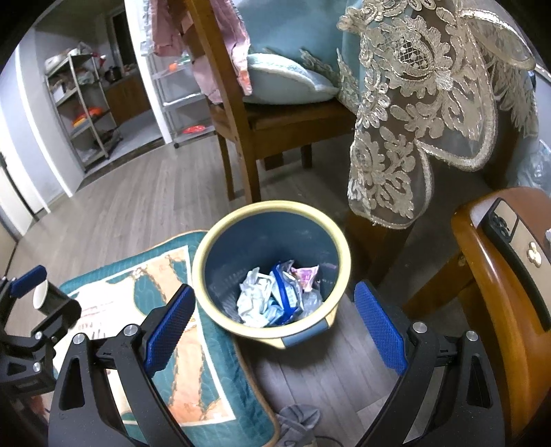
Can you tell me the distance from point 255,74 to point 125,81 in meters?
3.430

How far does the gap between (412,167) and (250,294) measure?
0.395 meters

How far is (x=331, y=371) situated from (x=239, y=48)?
67.1 centimetres

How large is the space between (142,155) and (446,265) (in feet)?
6.062

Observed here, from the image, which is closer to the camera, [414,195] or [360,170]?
[414,195]

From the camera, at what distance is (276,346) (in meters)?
0.250

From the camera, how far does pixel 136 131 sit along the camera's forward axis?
1972 millimetres

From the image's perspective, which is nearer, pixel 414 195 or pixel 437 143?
pixel 437 143

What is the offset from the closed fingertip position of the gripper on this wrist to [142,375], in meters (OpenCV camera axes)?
(-0.044, 0.011, -0.084)

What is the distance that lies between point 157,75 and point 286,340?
1522 millimetres

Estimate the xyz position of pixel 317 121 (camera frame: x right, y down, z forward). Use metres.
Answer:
(0.085, -0.219, 0.393)

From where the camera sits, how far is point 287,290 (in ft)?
1.544

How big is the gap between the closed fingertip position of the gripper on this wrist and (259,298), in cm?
34.9

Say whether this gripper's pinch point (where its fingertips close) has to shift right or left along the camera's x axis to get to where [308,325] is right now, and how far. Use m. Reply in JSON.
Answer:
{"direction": "right", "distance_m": 0.040}

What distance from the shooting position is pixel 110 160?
5.064 ft

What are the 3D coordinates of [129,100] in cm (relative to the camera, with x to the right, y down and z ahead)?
(-224.5, -194.0, 222.1)

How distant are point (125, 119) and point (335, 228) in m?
3.648

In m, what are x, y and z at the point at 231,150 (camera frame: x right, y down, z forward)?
(-0.261, -0.452, 1.159)

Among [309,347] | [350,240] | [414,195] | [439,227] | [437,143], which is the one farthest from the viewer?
[439,227]

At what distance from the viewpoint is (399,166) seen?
0.216m

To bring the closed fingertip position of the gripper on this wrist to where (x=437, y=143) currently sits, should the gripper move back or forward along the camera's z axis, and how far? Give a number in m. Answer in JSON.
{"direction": "forward", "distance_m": 0.025}

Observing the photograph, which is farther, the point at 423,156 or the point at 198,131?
the point at 198,131

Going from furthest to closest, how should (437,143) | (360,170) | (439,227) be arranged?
(439,227) → (360,170) → (437,143)

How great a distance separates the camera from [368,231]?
0.342m

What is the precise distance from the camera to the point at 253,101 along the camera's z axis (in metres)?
0.331

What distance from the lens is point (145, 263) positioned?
386 millimetres

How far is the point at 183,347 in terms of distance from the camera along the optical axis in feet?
0.894
